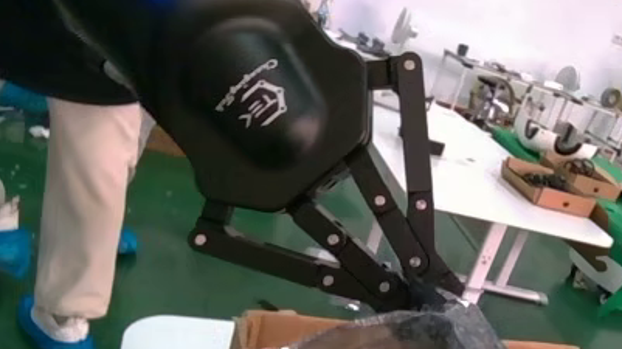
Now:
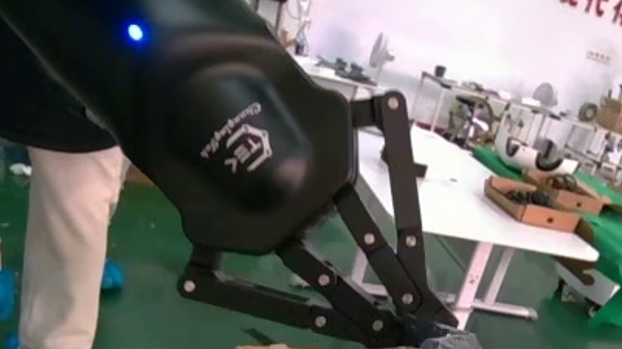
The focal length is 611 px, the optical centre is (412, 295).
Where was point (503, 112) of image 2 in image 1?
[524, 94]
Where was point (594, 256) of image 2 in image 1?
[608, 243]
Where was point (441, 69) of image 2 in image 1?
[463, 47]
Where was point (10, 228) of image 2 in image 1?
[28, 190]
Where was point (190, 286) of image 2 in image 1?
[201, 239]
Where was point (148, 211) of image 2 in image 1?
[165, 179]
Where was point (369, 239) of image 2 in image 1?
[380, 201]
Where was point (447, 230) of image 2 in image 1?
[462, 209]
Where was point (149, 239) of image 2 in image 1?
[165, 207]
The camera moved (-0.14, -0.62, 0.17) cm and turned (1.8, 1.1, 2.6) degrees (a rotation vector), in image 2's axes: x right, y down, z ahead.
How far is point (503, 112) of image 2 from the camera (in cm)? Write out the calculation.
Match in image 1: (524, 94)
Lens distortion: small
Without the rotation = (524, 94) rotated by (-1.8, -1.1, -2.6) degrees = (502, 111)
Disparity in x = 502 - 503 = -1 px, too small to triangulate
Depth ~ 573.8 cm
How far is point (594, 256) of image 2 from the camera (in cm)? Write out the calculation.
Match in image 1: (608, 243)
Lens distortion: small
Without the rotation = (608, 243) rotated by (-1.8, -1.1, -2.6) degrees = (593, 254)
Disparity in y = 254 - 256 = -2 px, too small to triangulate
Depth ~ 157.7 cm
